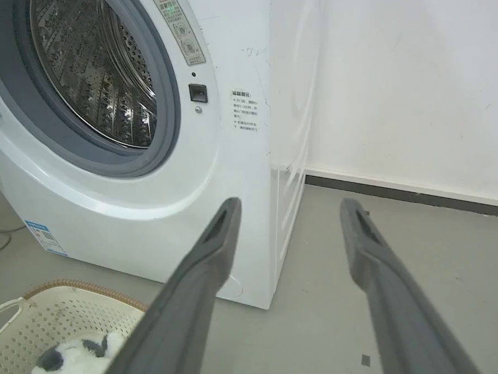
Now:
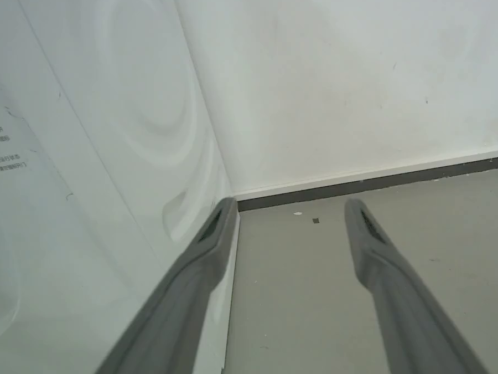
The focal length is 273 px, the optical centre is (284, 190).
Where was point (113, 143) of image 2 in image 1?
[283, 122]
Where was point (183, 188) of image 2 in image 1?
[293, 157]
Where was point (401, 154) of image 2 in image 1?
[463, 182]
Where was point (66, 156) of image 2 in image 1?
[273, 130]
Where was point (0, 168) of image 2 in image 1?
[240, 127]
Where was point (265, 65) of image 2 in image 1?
[375, 72]
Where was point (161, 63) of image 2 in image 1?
[308, 59]
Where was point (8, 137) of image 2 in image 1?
[256, 113]
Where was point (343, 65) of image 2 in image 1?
[443, 92]
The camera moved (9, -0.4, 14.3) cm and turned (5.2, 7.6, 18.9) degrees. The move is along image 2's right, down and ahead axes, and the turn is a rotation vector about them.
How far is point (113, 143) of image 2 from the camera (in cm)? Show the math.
Match in image 1: (283, 122)
Lens distortion: small
With the camera's turn undone = (283, 122) rotated by (-5.2, -7.6, -18.9) degrees = (230, 156)
Parallax in x = 230 - 113 = 117 px
Pixels from centre = 230 - 284 = -54 px
Depth = (focal length * move right - pixels from centre * move ahead) / parallax = (273 * 9 - (-54) * 14.3) / 117 = (2457 - (-772.2)) / 117 = 3229.2 / 117 = 27.6 cm
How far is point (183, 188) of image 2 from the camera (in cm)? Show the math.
Match in image 1: (293, 157)
Lens distortion: small
With the camera's turn undone = (293, 157) rotated by (-5.2, -7.6, -18.9) degrees = (250, 186)
Parallax in x = 250 - 183 = 67 px
Pixels from centre = 250 - 284 = -34 px
Depth = (focal length * move right - pixels from centre * move ahead) / parallax = (273 * 9 - (-34) * 14.3) / 67 = (2457 - (-486.2)) / 67 = 2943.2 / 67 = 43.9 cm
